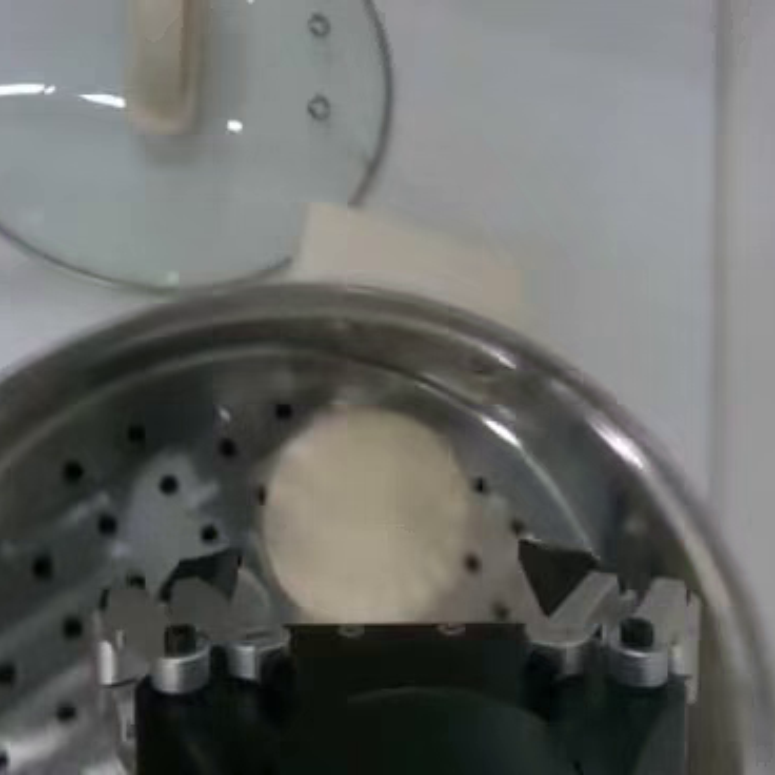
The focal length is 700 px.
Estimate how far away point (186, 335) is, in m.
0.222
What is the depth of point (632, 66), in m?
0.465
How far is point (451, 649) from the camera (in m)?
0.155
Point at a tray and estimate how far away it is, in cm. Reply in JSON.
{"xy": [76, 569], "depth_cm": 24.0}
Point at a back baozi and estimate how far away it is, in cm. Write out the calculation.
Location: (359, 506)
Edge pixels: (262, 515), (474, 515)
Span in pixels = 474 - 262 = 212 px
Physical span ≈ 7.8 cm
Depth = focal length × physical span / span in pixels = 700 × 7.8 / 212 = 25.8 cm
